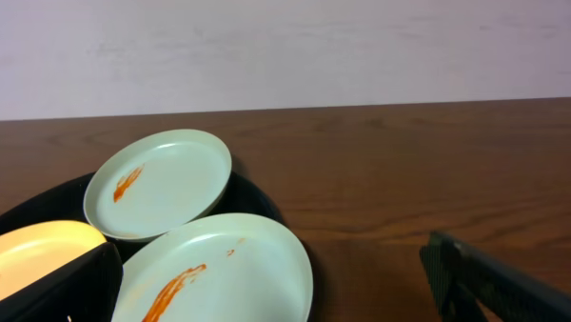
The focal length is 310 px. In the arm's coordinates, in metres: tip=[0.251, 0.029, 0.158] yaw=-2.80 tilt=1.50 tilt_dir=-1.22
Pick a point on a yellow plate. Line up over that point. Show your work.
Yellow plate: at (26, 253)
Going straight down, the gripper lands: below the picture
Offset right in the picture ~ -0.272 m
Offset up in the picture ~ 0.164 m
Picture right, in the arm's axes = (cos(yaw), sin(yaw)) = (cos(-2.80), sin(-2.80)) = (-0.942, -0.335)
Picture up, in the arm's axes = (-sin(yaw), cos(yaw)) = (0.335, -0.942)
Move = offset right * picture right + offset up * picture up = -0.272 * (-0.942, -0.335) + 0.164 * (0.335, -0.942) = (0.311, -0.063) m
New position = tip + move = (0.251, 0.029) + (0.311, -0.063) = (0.562, -0.034) m
Length of the move = sqrt(0.311**2 + (-0.063)**2) = 0.317 m
Lined up before the move (within 0.02 m)? 0.317 >= 0.02, so no
